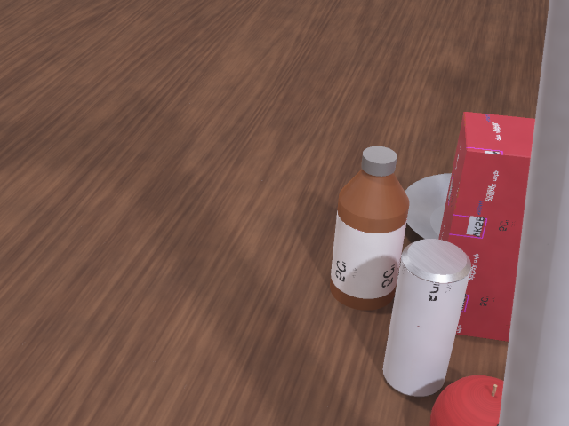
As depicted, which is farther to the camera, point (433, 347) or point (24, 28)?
point (24, 28)

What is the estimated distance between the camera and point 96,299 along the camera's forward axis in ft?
2.404

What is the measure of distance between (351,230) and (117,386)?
0.246 meters

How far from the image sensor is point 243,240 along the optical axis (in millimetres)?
819

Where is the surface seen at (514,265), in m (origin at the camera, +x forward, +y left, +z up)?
(0.661, -0.196, -0.045)

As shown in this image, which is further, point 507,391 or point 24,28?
point 24,28

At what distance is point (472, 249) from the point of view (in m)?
0.659

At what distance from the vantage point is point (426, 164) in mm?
964

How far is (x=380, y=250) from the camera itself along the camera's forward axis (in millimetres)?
696

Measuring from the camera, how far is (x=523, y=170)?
1.996 ft

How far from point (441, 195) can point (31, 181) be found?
482mm

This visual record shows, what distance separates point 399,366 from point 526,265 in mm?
378

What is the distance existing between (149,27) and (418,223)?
68.1 centimetres

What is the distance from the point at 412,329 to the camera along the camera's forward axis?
60.7cm

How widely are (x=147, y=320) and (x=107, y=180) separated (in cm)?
25.3

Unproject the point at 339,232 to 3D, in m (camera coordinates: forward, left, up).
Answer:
(0.709, -0.050, -0.018)

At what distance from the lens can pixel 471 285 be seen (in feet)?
2.231

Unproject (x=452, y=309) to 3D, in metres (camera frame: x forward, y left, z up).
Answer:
(0.594, -0.130, -0.074)

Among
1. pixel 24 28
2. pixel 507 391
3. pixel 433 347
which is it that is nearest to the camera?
pixel 507 391

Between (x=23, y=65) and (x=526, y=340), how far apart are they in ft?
3.409

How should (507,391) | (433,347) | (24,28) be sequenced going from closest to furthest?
(507,391), (433,347), (24,28)

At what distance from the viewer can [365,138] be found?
101.4cm
